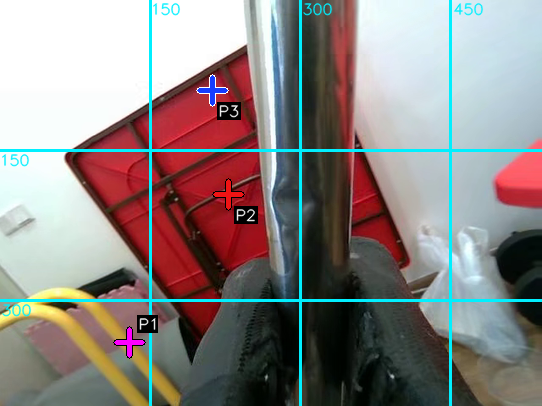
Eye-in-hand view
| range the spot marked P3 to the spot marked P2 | 32.0 cm |
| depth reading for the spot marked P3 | 99.8 cm |
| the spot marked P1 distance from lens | 103.6 cm |
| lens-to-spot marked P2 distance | 110.4 cm |
